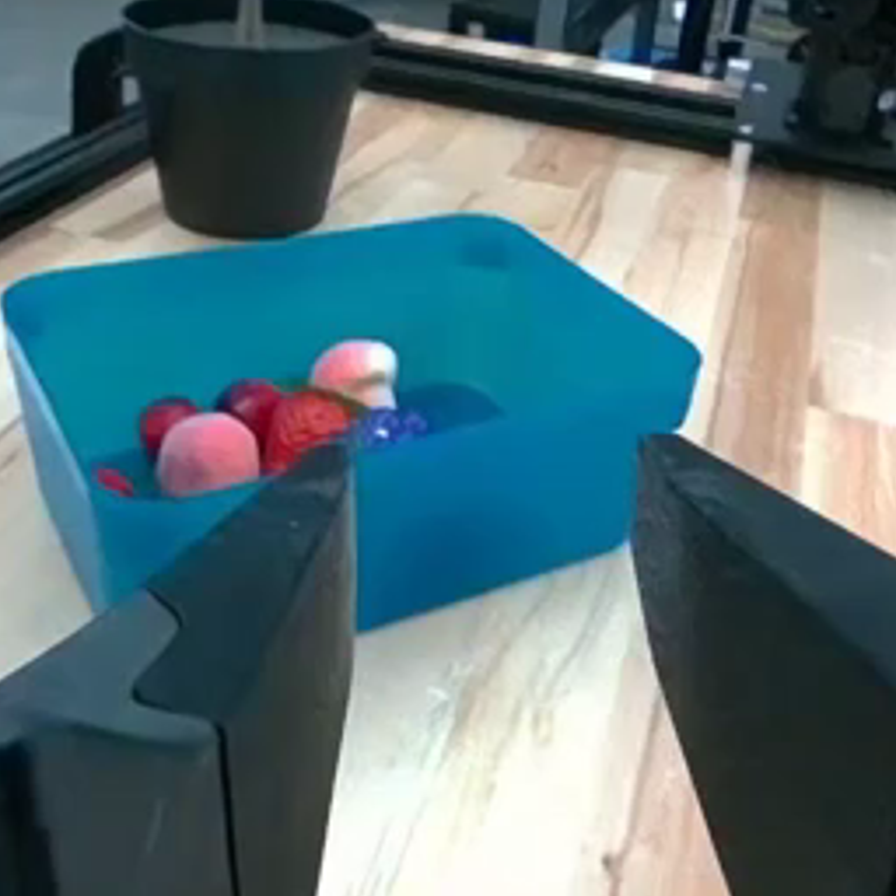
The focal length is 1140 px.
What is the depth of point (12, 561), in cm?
33.5
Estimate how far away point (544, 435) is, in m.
0.311
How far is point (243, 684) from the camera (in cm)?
6.1
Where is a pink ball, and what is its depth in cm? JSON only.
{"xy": [211, 453], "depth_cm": 34.3}
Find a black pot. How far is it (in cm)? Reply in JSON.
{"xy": [250, 106], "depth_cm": 51.6}
